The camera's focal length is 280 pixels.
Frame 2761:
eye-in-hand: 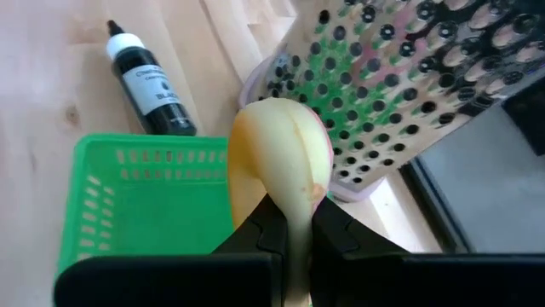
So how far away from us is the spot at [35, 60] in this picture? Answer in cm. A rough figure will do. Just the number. 21
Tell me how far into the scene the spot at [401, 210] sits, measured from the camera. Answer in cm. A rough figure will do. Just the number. 28
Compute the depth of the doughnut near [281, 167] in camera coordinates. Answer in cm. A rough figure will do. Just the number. 8
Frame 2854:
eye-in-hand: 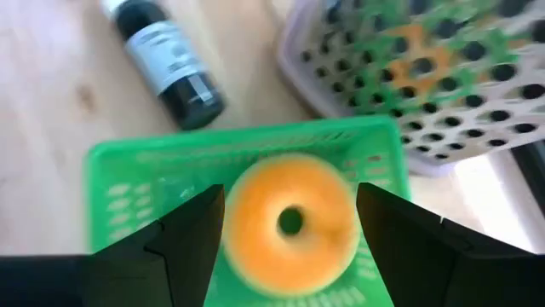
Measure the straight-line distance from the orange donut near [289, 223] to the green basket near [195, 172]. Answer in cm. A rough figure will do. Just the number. 7
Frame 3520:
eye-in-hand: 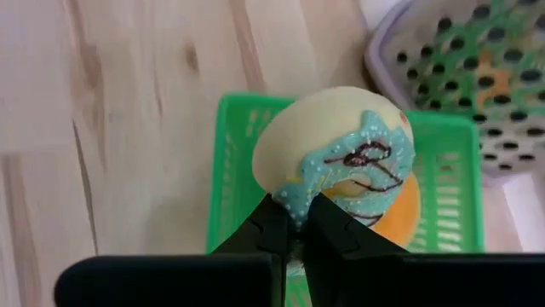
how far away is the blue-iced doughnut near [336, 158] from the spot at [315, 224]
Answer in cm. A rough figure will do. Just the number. 2
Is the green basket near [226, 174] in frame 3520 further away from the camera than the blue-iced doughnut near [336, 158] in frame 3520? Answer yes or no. Yes.
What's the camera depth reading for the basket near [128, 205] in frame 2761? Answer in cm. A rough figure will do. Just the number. 19
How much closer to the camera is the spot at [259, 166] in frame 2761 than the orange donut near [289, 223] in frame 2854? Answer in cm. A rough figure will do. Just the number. 7
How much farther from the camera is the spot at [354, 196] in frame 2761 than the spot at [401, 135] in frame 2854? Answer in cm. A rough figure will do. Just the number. 8
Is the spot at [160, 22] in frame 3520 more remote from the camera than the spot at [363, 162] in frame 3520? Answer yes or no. Yes.
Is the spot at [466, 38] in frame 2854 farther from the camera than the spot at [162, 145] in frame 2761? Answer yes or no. No.
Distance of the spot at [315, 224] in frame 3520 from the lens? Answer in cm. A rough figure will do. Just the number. 7
